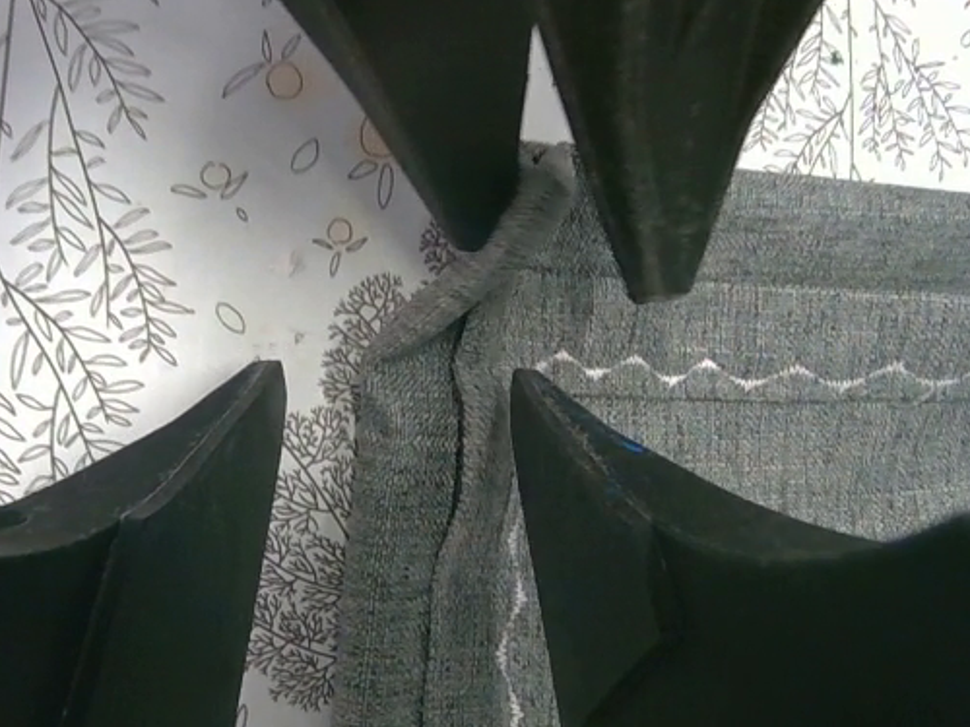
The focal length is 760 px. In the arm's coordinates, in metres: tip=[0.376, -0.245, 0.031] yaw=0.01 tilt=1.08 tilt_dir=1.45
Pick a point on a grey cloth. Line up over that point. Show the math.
Grey cloth: at (840, 373)
Spot straight below the gripper: (384, 386)
Error right in the picture ≈ 0.109 m
Error up in the picture ≈ 0.005 m
Picture right, in the arm's axes = (cos(yaw), sin(yaw)) = (cos(0.01), sin(0.01)) = (1.000, 0.010)
Picture up, in the arm's axes = (-sin(yaw), cos(yaw)) = (-0.010, 1.000)
Move = error right × picture right + error up × picture up = 0.109 × (1.000, 0.010) + 0.005 × (-0.010, 1.000) = (0.109, 0.006) m
Goal = tip + move = (0.376, -0.245) + (0.109, 0.006) = (0.485, -0.239) m
Length of the move = √(0.109² + 0.006²) = 0.109 m
Already lined up (within 0.02 m)? 0.109 ≥ 0.02, so no
